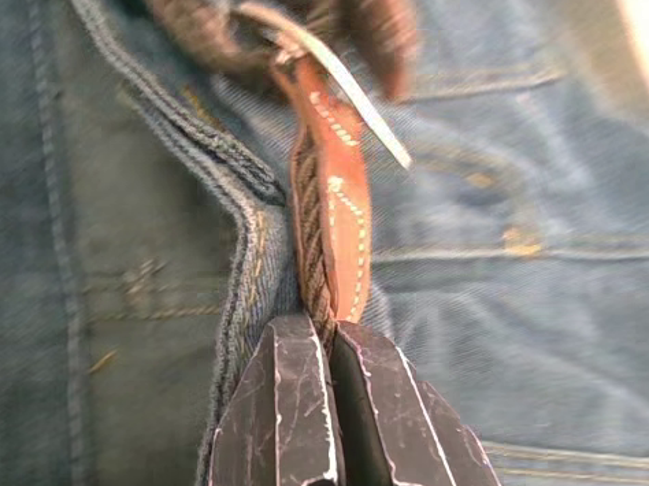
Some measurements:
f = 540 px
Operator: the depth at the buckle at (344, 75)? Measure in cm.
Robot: 12.1
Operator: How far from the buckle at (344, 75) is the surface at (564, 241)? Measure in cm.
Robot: 14.3
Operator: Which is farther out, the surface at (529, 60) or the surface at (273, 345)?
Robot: surface at (529, 60)
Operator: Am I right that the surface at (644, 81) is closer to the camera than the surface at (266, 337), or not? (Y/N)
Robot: N
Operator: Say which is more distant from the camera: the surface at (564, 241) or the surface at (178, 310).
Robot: surface at (564, 241)
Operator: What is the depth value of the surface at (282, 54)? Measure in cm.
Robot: 11.9
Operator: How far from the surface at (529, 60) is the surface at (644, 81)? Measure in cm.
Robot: 7.5
